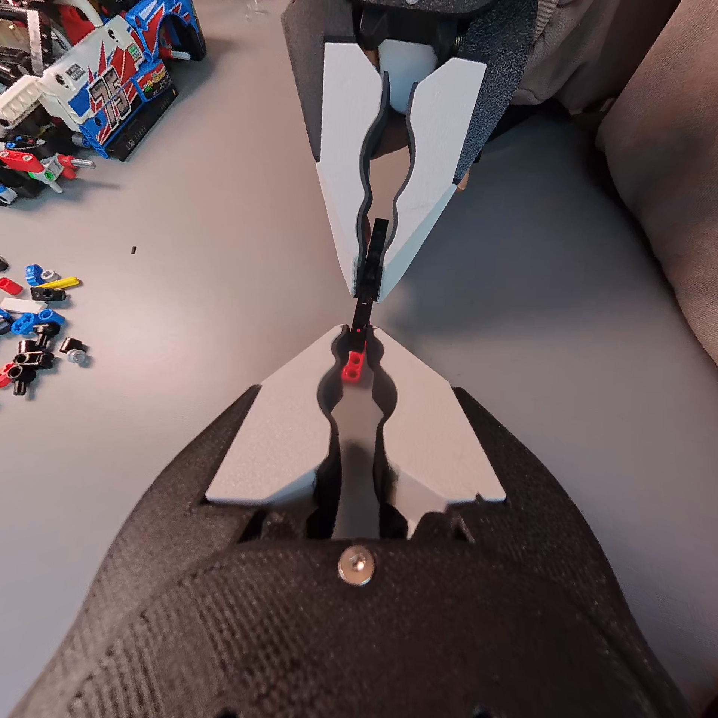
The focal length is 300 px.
extra camera distance pixel (386, 401) compared to pixel (221, 555) = 55 mm
pixel (132, 482) distance from viewpoint = 145 mm
pixel (662, 151) z distance from camera = 196 mm
depth of pixel (410, 667) = 40 mm
farther target (pixel (441, 350), pixel (158, 485)) = Pixel (441, 350)
true distance pixel (132, 482) to pixel (221, 555) = 130 mm
estimated 3D distance, pixel (410, 667) to pixel (662, 151) = 303 mm
pixel (386, 401) → pixel (441, 350) length = 85 mm
